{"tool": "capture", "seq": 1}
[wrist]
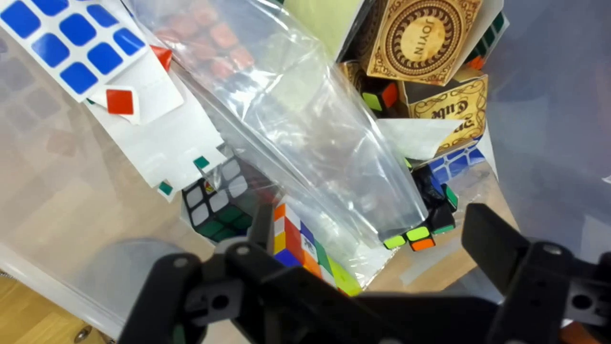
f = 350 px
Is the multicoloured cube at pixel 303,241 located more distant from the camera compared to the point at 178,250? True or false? False.
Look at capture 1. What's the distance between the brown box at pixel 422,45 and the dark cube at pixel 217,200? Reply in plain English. 0.173 metres
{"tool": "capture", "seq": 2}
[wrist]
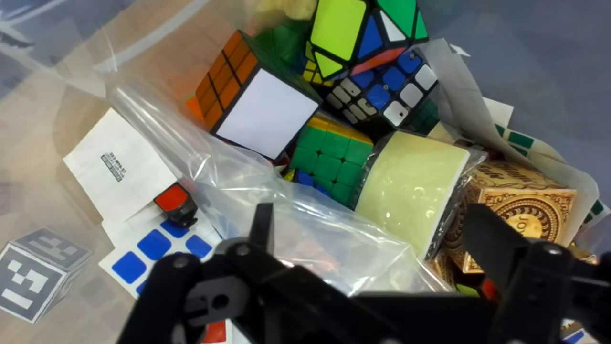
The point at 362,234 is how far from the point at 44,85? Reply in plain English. Straight line: 0.331 metres.
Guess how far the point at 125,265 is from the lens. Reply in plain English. Close to 0.206 metres.
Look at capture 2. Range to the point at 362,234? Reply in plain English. Estimated at 0.219 metres.
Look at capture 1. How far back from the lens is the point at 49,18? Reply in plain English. 0.198 metres from the camera.
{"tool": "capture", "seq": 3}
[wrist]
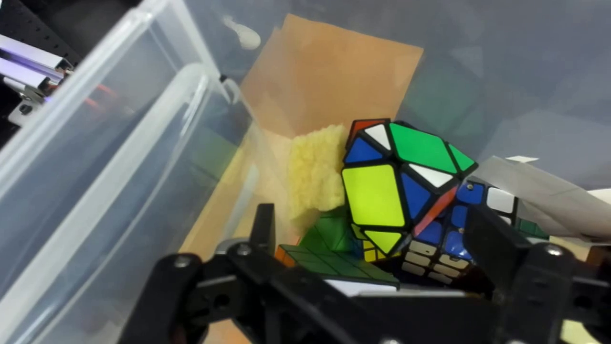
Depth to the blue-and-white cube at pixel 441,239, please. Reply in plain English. About 0.217 metres from the camera.
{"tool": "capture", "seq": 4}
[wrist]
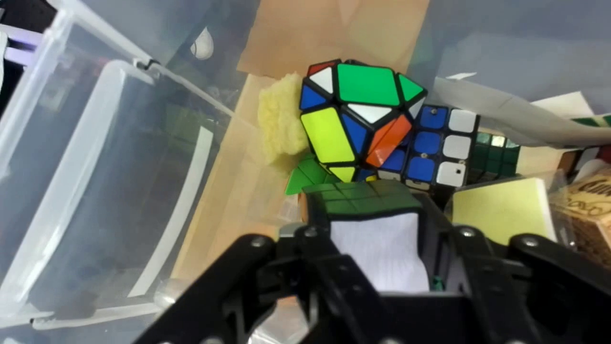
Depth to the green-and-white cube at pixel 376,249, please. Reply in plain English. About 0.154 metres from the camera.
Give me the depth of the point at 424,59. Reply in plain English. I'd say 0.214 metres.
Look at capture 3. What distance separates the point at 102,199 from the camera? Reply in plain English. Its depth is about 0.100 metres.
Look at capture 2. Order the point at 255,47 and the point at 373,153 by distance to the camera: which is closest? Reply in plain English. The closer one is the point at 255,47.
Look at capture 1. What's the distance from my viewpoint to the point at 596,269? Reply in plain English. It's 0.112 metres away.
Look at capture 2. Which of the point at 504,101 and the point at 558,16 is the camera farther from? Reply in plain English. The more distant is the point at 504,101.
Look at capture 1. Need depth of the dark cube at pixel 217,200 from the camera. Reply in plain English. Its depth is about 0.254 metres.
